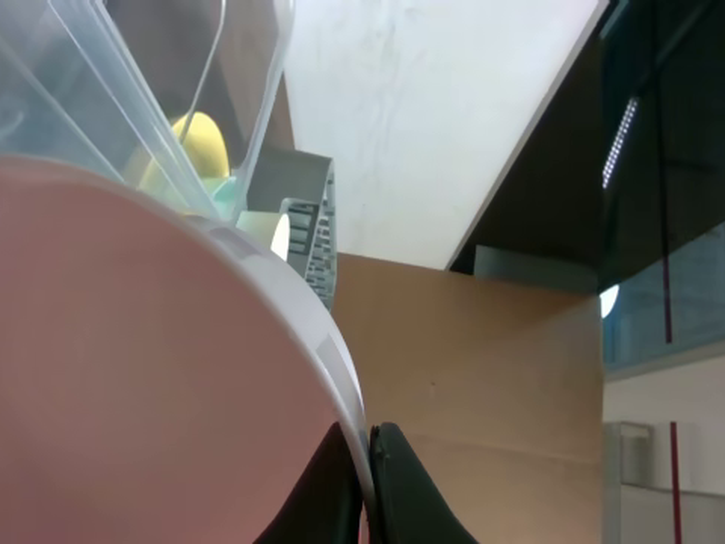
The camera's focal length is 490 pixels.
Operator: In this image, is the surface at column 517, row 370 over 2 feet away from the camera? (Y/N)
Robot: Y
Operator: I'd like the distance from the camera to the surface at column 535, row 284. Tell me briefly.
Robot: The depth of the surface at column 535, row 284 is 4.2 feet.
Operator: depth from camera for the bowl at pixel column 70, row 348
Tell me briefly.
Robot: Measured from the camera, the bowl at pixel column 70, row 348 is 0.4 feet away.
